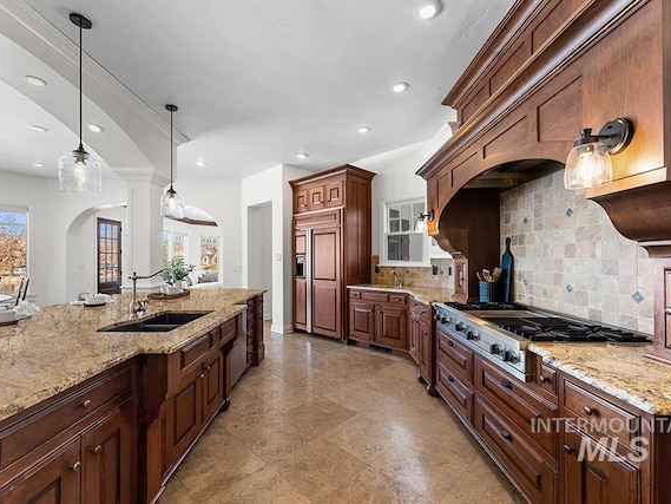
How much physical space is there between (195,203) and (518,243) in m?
5.95

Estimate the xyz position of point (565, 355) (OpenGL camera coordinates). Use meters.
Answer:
(0.99, -0.45, -1.42)

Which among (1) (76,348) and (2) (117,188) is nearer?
(1) (76,348)

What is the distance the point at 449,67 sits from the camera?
8.84 ft

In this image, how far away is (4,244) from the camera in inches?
230

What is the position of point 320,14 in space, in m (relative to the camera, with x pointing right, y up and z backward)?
(-0.10, 1.53, -2.08)

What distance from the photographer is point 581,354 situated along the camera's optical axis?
1436mm

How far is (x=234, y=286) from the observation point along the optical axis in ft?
22.0

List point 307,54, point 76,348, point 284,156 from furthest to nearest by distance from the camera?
point 284,156
point 307,54
point 76,348

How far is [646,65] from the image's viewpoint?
1128mm

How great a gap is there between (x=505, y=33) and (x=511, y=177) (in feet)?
3.46

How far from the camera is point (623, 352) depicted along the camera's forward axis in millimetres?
1471

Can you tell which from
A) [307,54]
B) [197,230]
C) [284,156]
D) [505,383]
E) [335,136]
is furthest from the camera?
[197,230]

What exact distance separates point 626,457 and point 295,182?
16.5ft

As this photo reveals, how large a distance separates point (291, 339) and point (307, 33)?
4.11m

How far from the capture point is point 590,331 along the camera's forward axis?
1.78 m

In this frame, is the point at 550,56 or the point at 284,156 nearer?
the point at 550,56

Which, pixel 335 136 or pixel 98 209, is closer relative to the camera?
pixel 335 136

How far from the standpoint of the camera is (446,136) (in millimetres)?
3779

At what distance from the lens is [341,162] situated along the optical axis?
546 centimetres

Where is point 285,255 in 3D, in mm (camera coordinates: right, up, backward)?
(-861, -58, -5539)

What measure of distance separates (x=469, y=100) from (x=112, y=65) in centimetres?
290

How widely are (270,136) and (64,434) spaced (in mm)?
3752
